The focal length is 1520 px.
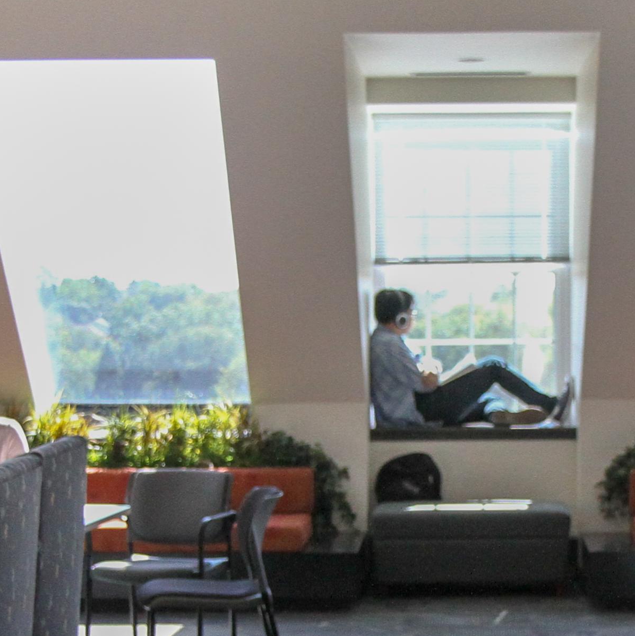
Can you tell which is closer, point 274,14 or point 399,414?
point 274,14

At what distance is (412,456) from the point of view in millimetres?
9017

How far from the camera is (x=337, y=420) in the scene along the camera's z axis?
905cm

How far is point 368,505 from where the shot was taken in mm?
9100

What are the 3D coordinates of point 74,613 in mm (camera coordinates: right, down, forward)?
(-726, 889, 4666)

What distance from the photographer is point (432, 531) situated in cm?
837

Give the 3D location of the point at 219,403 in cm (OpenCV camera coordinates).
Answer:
(-60, 52, 947)

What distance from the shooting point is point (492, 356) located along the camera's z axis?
975 cm

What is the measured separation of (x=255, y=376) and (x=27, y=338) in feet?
4.55

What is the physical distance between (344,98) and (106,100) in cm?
206

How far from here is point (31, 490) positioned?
399 centimetres

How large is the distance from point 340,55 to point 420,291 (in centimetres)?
240

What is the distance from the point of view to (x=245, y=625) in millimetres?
7986

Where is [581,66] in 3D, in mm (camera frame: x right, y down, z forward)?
(1534, -1466, 8726)

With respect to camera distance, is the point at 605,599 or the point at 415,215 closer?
the point at 605,599

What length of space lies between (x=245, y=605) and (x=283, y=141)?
283cm

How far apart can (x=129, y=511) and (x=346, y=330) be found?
2.19m

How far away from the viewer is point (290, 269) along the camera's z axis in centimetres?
855

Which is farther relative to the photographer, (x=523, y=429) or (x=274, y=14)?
(x=523, y=429)

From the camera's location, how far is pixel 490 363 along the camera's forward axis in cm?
926

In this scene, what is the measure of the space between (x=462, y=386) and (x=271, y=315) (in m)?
1.31
